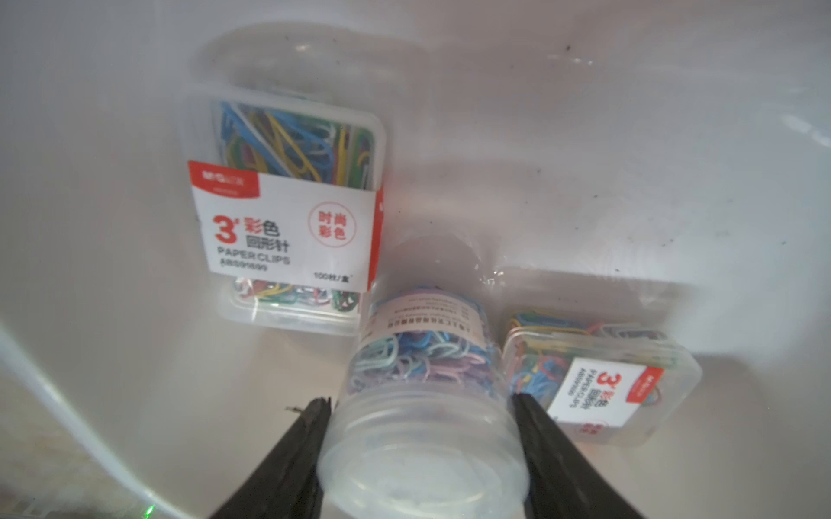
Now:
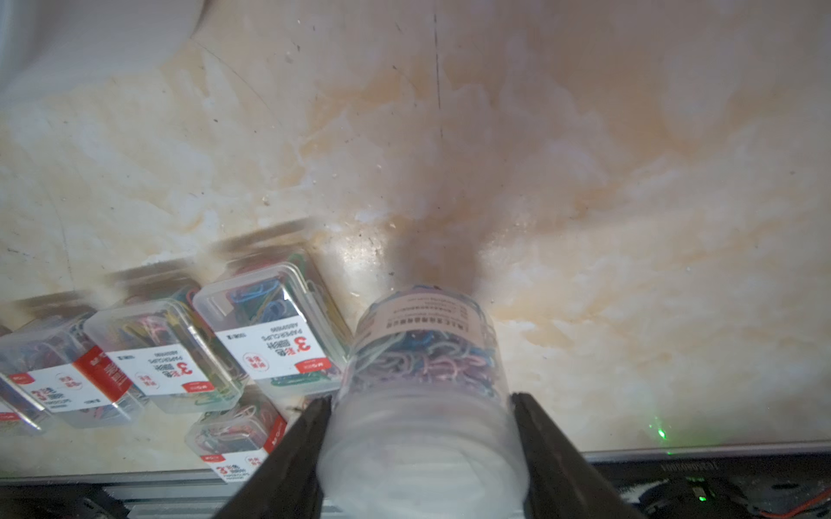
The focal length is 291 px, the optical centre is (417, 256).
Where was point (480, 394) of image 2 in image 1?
moved
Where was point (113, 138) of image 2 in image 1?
hidden
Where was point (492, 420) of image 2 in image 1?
moved
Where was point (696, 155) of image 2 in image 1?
out of view
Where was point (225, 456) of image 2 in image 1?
out of view
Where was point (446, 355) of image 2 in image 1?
moved
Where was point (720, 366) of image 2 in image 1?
out of view
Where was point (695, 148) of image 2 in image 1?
out of view
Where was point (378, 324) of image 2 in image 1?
moved
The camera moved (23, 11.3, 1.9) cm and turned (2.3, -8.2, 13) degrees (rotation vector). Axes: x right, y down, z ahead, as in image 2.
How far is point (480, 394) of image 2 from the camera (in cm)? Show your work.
In image 1: it moved, so can't triangulate
Estimated depth ≈ 7.8 cm
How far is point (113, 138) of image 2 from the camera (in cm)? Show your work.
In image 1: hidden, so can't triangulate
Estimated depth ≈ 12.8 cm
